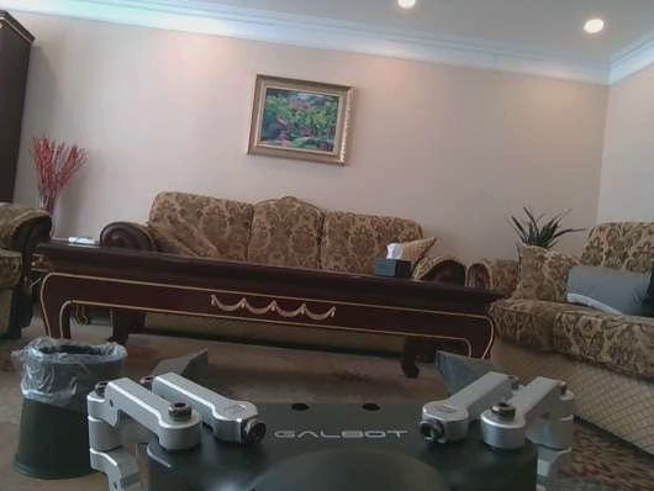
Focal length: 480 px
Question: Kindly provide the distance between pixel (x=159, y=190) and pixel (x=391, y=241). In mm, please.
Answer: 1880

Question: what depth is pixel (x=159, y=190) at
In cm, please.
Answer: 382.5

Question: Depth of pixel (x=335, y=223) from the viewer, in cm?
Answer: 367.1

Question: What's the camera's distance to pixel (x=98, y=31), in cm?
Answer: 380.6

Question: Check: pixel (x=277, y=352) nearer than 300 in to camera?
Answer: Yes

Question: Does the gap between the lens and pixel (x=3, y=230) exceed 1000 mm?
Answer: Yes

